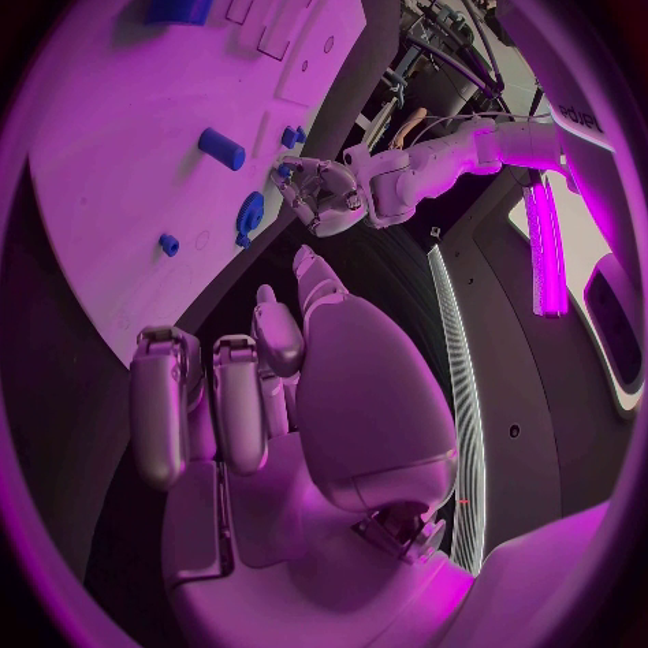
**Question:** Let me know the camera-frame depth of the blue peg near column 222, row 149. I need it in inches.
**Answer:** 3.8 in

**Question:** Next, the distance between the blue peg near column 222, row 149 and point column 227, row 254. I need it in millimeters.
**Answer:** 210 mm

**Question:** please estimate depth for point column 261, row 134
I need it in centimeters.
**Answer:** 16.7 cm

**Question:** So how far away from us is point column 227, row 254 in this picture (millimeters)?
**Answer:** 284 mm

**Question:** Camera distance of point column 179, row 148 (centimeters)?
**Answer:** 8.3 cm

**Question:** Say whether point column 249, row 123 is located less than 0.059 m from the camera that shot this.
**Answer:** No

